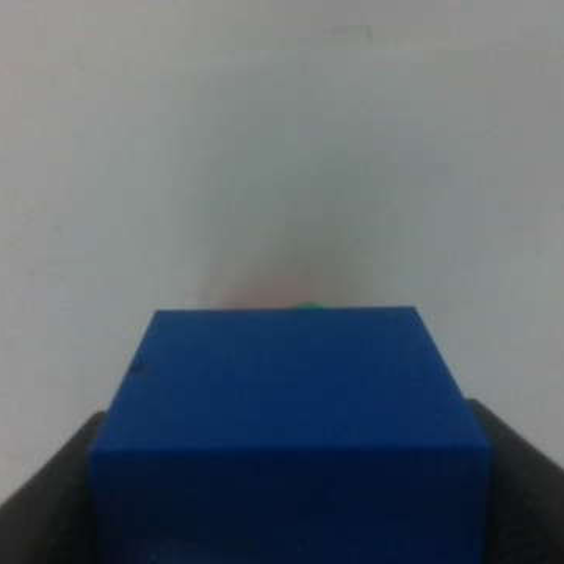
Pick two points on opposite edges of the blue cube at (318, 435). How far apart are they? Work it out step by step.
True span ≈ 5.7 cm
Edges: (97, 435), (483, 435)
Span in pixels = 483 − 97 = 386 px
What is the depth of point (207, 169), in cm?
27.2
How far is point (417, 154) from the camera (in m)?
0.277
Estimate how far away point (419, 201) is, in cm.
27.7
